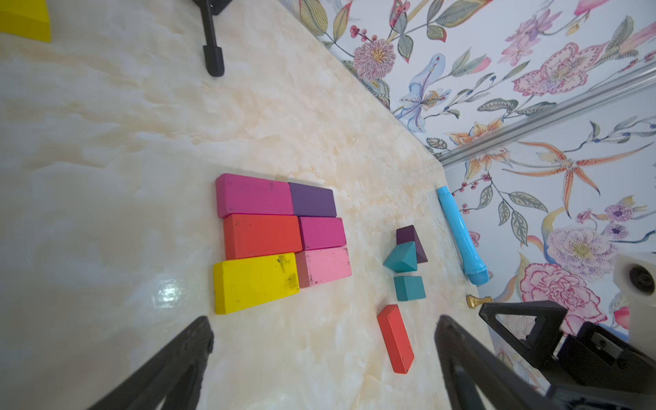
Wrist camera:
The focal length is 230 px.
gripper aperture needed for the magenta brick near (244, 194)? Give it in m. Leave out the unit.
0.028

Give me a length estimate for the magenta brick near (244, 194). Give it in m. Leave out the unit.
0.061

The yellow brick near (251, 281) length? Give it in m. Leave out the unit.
0.061

